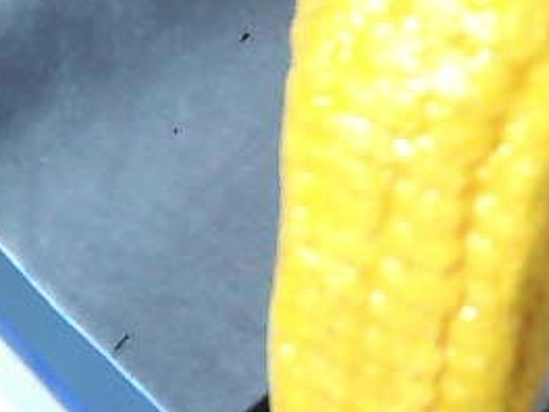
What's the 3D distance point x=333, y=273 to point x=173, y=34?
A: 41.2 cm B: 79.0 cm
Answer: A
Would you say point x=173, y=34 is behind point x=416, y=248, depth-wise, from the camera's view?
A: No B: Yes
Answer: B
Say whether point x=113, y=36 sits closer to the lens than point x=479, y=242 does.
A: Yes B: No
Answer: B
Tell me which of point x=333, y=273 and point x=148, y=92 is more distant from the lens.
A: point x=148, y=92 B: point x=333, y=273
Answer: A
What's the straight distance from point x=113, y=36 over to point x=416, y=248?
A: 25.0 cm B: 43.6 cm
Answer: B
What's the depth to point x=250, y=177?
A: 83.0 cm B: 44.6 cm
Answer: B
